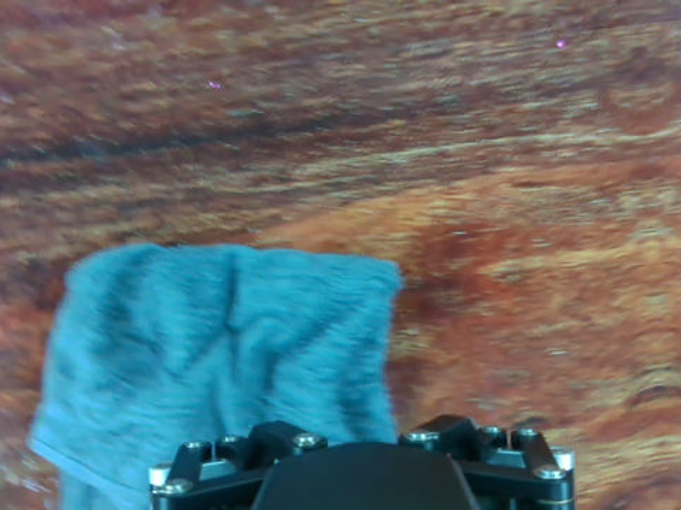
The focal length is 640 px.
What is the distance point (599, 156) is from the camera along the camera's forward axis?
34.4 cm

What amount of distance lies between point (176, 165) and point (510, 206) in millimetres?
180

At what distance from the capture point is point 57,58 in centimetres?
33.9

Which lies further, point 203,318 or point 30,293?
point 30,293

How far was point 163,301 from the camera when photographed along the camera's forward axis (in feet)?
1.028

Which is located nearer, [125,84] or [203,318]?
[203,318]

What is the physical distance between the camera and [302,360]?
1.061 feet

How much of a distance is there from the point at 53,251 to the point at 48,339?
47mm

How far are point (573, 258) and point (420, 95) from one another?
0.400ft

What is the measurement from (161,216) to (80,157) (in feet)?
0.166

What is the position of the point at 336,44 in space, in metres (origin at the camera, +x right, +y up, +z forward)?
(-0.002, 0.111, 0.339)

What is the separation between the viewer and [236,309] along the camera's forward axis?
0.322 metres

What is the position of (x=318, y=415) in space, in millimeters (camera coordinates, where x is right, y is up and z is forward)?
(-11, -82, 328)

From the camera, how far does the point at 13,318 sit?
1.143 ft

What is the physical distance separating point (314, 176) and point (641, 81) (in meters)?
0.183

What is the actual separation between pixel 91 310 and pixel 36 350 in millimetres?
69

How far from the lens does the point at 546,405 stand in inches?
13.91

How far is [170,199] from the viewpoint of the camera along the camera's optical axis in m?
0.344

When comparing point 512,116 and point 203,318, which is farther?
point 512,116

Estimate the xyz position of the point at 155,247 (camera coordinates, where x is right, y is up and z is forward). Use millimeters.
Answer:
(-92, 4, 324)

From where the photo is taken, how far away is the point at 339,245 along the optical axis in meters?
0.346
